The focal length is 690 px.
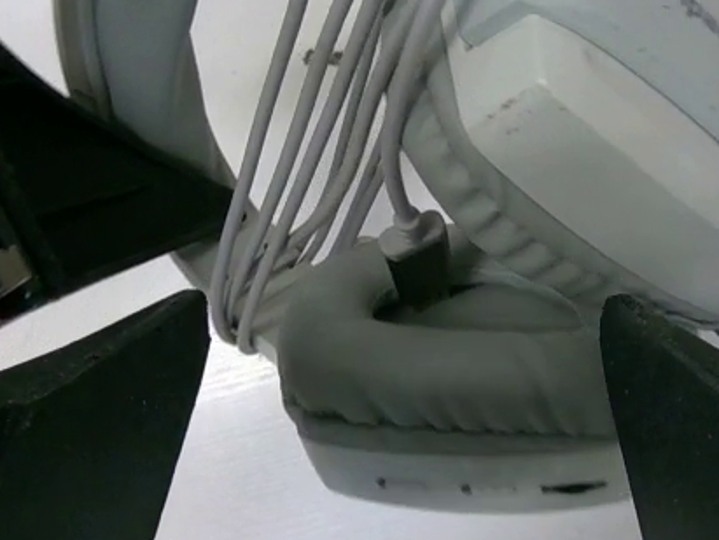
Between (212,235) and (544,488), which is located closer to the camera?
(544,488)

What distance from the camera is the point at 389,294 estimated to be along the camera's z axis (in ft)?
0.603

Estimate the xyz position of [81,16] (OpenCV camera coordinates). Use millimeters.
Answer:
(-82, -75, 206)

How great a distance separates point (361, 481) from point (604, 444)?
0.055 m

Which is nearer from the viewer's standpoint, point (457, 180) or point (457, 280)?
point (457, 180)

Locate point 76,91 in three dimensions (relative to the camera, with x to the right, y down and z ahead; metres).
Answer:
(-0.090, -0.057, 0.223)

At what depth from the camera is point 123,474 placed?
0.116 m

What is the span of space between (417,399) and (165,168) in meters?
0.130

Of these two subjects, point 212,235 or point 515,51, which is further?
point 212,235

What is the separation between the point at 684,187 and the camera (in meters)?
0.124

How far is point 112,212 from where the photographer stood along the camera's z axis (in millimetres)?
218

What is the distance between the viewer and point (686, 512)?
0.099 m

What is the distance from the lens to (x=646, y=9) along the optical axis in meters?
0.123

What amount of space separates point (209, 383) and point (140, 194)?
250 millimetres

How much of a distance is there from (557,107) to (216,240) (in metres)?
0.155

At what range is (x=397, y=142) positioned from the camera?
147mm

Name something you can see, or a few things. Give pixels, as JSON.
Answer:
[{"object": "thin grey cable", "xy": [328, 107]}]

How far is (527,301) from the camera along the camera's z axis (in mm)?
170
